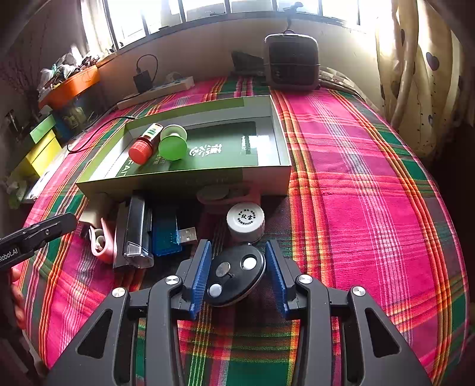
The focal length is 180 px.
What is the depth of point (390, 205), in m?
0.132
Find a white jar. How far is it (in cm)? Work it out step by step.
Pixel: (245, 221)
Edge pixels: (226, 222), (264, 222)
Apparent span = 264 - 226 = 38 px
Real span: about 2.6 cm
Depth = focal length * real span / apparent span = 180 * 2.6 / 38 = 12.3 cm
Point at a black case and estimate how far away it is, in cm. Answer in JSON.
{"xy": [134, 232], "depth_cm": 12.1}
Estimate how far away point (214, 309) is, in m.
0.105
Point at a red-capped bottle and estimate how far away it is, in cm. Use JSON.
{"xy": [144, 145], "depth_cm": 20.0}
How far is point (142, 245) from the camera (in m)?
0.118
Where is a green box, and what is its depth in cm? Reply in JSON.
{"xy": [267, 175], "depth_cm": 13.9}
